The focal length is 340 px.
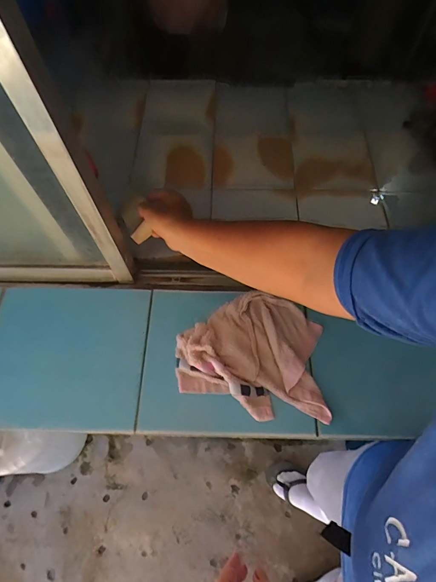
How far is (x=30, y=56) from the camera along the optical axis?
12.33 inches

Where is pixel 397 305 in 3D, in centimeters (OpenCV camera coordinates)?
(15.6, 1.2, 29.5)

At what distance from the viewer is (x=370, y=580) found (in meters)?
0.336

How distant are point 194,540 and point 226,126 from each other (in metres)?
1.427

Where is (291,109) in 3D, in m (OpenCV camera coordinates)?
(0.218, -0.534, 0.996)

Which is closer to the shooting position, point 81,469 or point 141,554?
point 141,554

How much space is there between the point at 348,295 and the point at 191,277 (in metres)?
0.423

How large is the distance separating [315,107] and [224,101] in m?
0.281

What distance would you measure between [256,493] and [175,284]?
1030 mm

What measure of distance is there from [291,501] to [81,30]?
180.2cm

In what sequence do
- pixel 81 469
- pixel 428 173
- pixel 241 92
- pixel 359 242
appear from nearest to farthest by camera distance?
pixel 359 242, pixel 428 173, pixel 241 92, pixel 81 469

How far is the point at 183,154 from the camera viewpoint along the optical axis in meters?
0.843

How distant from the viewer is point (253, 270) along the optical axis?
47.7cm

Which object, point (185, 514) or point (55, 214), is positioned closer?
point (55, 214)

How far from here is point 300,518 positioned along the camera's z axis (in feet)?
4.118

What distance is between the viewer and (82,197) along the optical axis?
467mm

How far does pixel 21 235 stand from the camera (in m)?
0.591

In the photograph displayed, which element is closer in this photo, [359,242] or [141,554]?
[359,242]

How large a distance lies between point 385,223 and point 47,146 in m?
0.723

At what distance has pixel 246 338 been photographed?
2.012ft

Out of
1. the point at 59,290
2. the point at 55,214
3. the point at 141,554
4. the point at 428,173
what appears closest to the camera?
the point at 55,214

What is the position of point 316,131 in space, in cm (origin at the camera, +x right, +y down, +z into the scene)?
(30.9, -49.8, 105.5)

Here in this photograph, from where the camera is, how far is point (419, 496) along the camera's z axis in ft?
0.936
